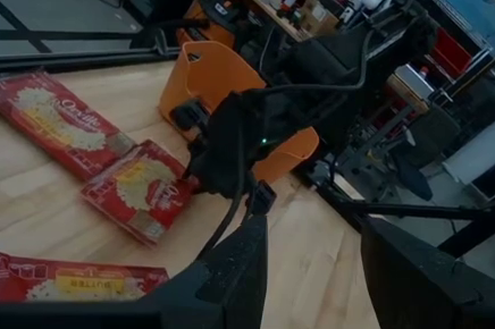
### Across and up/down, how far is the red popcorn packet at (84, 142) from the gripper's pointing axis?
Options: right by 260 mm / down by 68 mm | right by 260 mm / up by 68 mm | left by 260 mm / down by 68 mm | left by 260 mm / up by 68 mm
left by 260 mm / down by 68 mm

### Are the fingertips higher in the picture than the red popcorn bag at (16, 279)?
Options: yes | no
yes

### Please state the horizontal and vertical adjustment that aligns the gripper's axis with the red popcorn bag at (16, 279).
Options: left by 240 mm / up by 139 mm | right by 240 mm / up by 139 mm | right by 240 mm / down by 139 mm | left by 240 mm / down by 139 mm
left by 240 mm / down by 139 mm

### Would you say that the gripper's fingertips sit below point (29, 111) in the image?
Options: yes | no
yes

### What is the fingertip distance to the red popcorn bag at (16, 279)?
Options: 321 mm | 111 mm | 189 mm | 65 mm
321 mm

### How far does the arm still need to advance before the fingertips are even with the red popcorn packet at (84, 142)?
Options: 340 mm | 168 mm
340 mm

